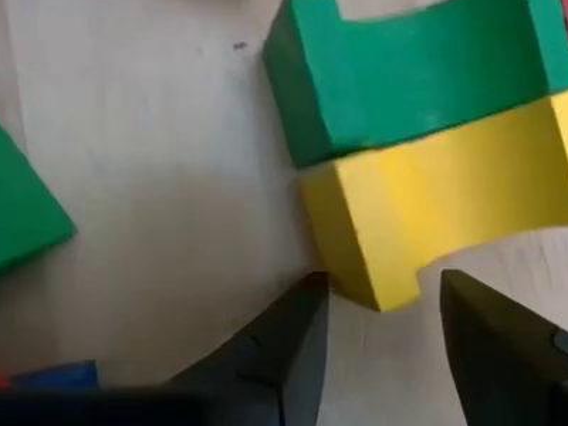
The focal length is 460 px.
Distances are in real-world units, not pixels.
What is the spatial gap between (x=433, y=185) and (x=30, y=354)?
0.298 feet

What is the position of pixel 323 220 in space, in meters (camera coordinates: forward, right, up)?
(0.099, 0.009, -0.002)

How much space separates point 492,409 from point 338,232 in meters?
0.041

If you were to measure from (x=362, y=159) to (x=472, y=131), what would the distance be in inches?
1.33

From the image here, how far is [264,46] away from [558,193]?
7.3 centimetres

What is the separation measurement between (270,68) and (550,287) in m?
0.097

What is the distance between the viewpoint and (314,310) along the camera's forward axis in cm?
8.2

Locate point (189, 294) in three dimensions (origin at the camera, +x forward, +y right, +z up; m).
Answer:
(0.103, -0.020, -0.018)

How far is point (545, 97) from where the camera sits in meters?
0.090

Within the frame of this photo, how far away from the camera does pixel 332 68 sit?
83mm

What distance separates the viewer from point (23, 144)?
98 millimetres

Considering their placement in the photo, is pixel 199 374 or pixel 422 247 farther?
pixel 422 247

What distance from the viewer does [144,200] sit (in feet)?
0.335

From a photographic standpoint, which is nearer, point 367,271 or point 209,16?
point 367,271

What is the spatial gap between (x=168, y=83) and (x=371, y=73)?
0.045 metres

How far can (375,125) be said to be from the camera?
9.7 cm

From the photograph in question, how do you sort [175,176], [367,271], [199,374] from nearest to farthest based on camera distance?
[199,374] → [367,271] → [175,176]

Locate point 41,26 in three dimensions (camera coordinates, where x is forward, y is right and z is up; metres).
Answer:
(0.099, -0.049, 0.038)

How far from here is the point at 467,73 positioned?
99 mm

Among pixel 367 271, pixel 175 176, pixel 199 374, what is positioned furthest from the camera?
pixel 175 176

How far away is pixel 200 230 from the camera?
4.10 inches

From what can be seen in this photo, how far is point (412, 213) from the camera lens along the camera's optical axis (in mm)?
98
